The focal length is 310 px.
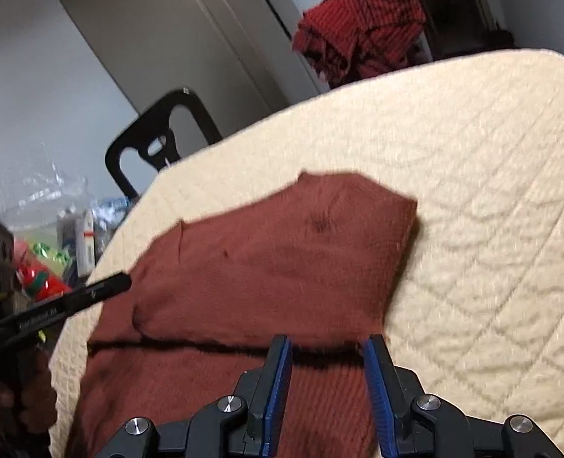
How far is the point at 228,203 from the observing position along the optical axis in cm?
35.5

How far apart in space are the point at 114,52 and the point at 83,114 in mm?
279

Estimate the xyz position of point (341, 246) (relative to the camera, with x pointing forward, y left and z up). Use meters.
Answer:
(0.190, -0.037, -0.011)

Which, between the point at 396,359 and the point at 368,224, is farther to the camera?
the point at 368,224

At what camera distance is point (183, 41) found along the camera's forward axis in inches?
36.67

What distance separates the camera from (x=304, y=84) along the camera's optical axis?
3.803ft

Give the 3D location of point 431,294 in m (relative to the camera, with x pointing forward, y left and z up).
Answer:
(0.144, -0.076, -0.033)

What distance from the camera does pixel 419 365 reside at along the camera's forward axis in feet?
0.395

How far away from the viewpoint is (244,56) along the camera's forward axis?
940 millimetres

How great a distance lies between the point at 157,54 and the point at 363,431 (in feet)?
4.139

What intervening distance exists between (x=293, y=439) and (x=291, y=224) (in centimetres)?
15.4

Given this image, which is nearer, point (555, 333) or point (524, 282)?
point (555, 333)

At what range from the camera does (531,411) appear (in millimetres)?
76

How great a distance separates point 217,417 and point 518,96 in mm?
348

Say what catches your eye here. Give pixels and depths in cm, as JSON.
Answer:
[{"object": "sweater", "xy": [277, 271], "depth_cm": 20.8}]

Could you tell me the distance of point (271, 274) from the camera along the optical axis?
0.687 ft

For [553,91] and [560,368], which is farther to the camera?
[553,91]

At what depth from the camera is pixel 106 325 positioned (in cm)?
27.8
